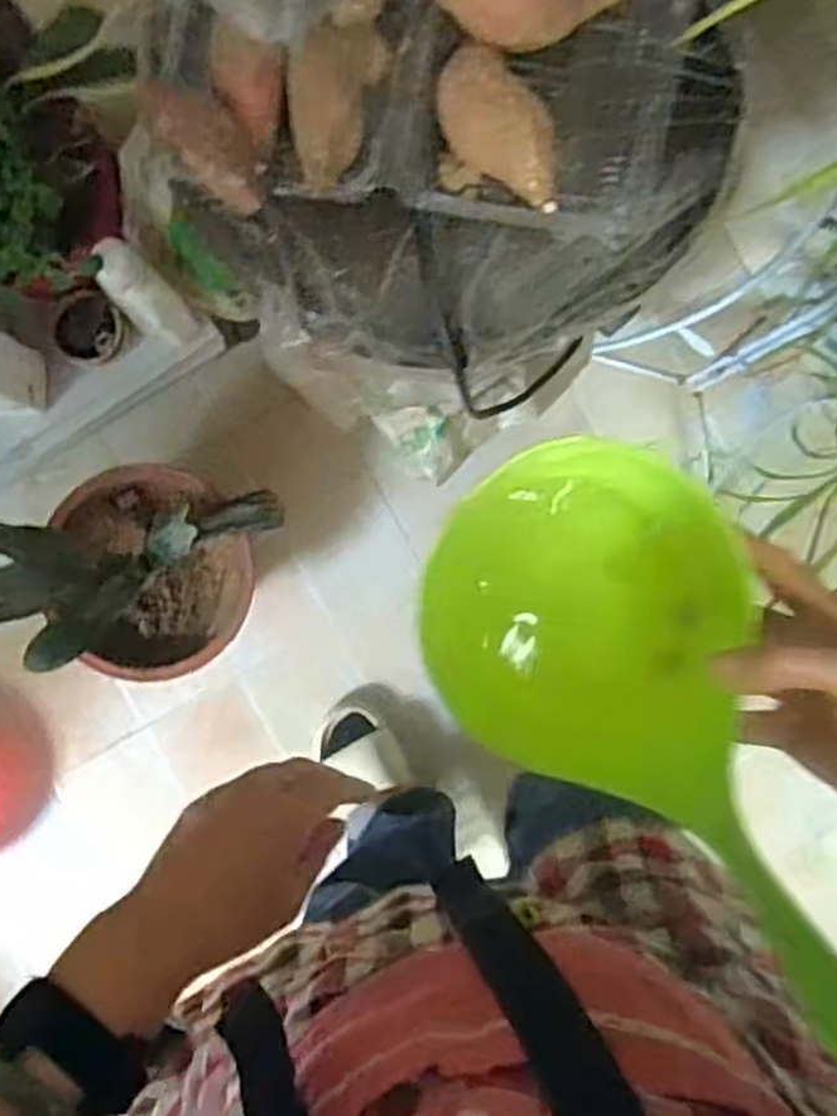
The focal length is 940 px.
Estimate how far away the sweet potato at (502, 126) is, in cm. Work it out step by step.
Edges: (439, 73), (554, 204)
Real span ≈ 11.9 cm
Span in pixels = √((554 - 439)² + (204 - 73)²) = 174 px
Distance from the camera = focal length · real span / span in pixels = 940 · 11.9 / 174 = 64.3 cm
